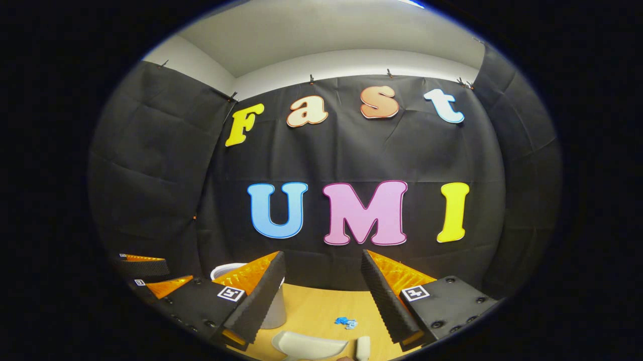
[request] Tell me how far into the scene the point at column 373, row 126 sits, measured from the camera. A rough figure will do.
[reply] 0.76 m
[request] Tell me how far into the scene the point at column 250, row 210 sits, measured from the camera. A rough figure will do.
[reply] 0.90 m
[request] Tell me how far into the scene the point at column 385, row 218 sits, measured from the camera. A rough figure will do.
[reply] 0.67 m
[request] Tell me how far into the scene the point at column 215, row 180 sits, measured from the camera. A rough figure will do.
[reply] 1.04 m
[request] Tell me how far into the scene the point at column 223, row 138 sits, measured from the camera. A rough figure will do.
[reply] 1.09 m
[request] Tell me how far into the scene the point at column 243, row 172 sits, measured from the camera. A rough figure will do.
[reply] 0.96 m
